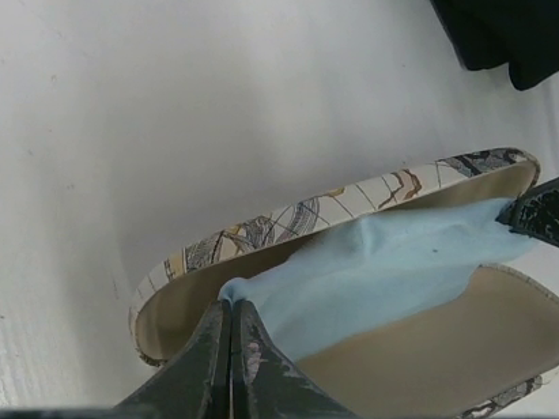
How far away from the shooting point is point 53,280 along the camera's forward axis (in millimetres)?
177

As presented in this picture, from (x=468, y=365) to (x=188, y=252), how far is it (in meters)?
0.11

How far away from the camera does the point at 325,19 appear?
22.9 cm

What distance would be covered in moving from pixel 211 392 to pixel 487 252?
138 mm

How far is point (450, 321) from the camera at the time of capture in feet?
0.67

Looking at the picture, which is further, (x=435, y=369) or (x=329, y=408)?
(x=435, y=369)

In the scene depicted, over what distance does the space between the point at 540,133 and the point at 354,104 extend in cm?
10.2

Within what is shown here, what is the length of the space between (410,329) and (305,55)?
118 millimetres

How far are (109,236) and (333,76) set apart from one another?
0.11 m

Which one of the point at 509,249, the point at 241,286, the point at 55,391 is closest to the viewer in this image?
the point at 241,286

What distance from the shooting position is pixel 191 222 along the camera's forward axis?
0.20 m

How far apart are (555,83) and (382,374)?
179 mm

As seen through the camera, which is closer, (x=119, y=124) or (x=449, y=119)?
(x=119, y=124)

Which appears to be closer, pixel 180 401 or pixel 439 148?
pixel 180 401

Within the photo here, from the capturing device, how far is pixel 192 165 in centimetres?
20.1

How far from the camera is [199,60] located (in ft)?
0.68

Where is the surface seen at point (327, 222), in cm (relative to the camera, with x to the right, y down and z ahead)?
(1.4, 0.4, 15.9)

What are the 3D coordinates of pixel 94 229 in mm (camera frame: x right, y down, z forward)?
(-66, 7, 184)

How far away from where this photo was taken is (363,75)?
0.766 feet

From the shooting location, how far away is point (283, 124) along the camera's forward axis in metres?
0.22

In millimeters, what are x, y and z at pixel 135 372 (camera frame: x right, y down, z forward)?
(-52, 58, 184)

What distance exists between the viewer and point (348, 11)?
0.23 m

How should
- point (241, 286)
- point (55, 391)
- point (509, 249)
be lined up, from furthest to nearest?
point (509, 249)
point (55, 391)
point (241, 286)
